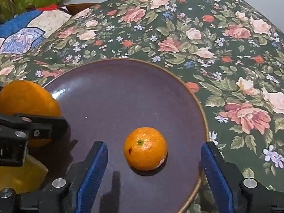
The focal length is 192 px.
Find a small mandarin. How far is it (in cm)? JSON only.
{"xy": [145, 148], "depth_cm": 13.2}
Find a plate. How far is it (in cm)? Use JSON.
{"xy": [128, 92], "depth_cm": 19.7}
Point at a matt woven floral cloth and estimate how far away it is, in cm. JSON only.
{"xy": [245, 67], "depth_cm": 28.2}
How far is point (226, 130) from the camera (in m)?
0.174
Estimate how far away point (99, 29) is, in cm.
41.8
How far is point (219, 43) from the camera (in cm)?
35.9
